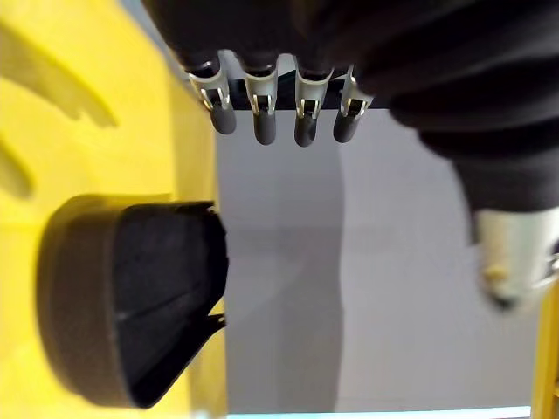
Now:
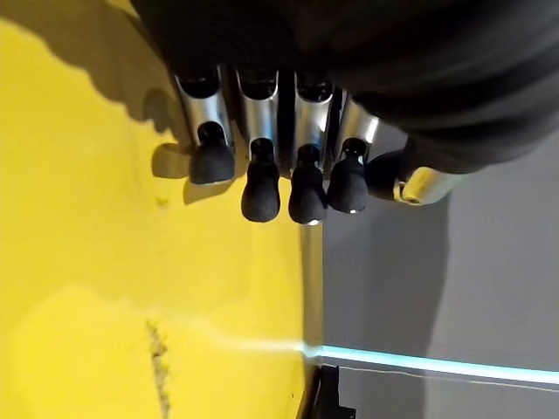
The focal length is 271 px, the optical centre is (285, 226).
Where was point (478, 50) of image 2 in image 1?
on the gripper
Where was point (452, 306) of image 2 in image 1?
[339, 384]
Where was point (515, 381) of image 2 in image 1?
out of view
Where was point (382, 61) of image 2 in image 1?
on the gripper
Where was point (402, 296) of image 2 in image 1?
[298, 379]
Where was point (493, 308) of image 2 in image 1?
[371, 382]
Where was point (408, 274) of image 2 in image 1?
[302, 358]
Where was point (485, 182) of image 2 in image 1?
[352, 277]
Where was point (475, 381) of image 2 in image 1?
out of view
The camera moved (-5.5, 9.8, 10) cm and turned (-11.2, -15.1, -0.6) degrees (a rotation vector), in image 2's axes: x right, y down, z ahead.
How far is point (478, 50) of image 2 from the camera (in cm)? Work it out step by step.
Same point in image 1: it moves with the camera, so can't triangulate
Depth by eye ~ 4.1 cm
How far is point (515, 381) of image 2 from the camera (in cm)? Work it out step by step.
Same point in image 1: out of view, so can't triangulate
Depth by eye ~ 67.6 cm
